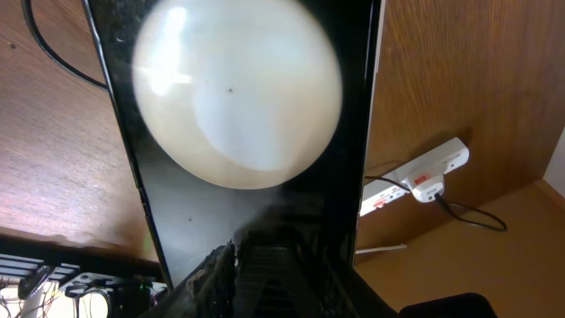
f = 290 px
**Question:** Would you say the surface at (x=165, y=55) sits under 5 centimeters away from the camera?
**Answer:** No

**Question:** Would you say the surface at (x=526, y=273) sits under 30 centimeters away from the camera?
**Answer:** No

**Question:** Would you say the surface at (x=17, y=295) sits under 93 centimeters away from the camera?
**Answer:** Yes

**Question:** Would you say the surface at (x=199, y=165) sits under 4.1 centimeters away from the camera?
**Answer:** No

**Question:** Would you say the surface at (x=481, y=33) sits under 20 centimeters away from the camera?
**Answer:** No

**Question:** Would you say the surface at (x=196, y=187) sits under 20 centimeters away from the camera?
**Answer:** Yes

